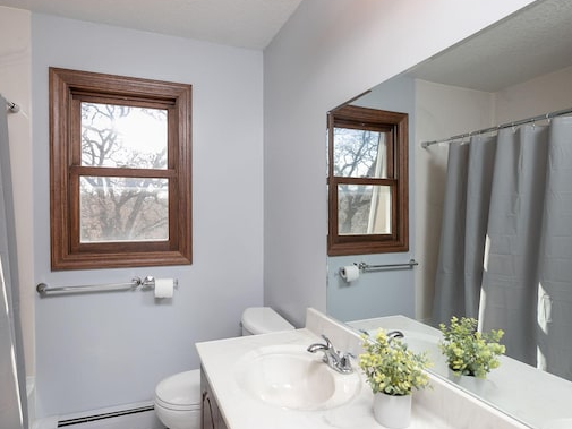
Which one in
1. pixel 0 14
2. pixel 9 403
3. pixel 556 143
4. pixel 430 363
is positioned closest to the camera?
pixel 556 143

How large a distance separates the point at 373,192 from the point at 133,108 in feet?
5.13

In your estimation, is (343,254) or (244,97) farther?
(244,97)

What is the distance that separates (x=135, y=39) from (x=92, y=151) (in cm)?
71

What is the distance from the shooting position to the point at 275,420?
81 centimetres

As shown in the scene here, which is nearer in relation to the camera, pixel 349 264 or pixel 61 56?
pixel 349 264

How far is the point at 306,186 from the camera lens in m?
1.61

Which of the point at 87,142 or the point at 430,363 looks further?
the point at 87,142

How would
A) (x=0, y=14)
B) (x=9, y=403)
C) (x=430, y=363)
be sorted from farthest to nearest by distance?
(x=0, y=14)
(x=9, y=403)
(x=430, y=363)

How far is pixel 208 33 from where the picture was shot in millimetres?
1935

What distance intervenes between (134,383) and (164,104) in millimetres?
1718

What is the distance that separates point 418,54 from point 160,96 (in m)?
1.51

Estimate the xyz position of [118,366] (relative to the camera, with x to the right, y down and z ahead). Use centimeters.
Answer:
(-100, 90, 181)

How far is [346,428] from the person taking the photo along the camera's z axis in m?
0.79

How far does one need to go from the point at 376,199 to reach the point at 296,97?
0.84m

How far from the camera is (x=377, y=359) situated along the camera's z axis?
33.0 inches

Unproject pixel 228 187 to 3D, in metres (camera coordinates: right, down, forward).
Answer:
(-0.38, -0.17, 2.07)

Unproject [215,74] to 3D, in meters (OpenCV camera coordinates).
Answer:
(-0.46, -0.89, 2.06)

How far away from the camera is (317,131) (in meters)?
1.52

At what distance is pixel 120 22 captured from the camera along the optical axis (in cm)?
178

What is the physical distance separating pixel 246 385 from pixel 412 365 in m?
0.53

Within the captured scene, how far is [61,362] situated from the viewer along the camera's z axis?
170cm

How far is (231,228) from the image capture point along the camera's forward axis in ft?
6.82
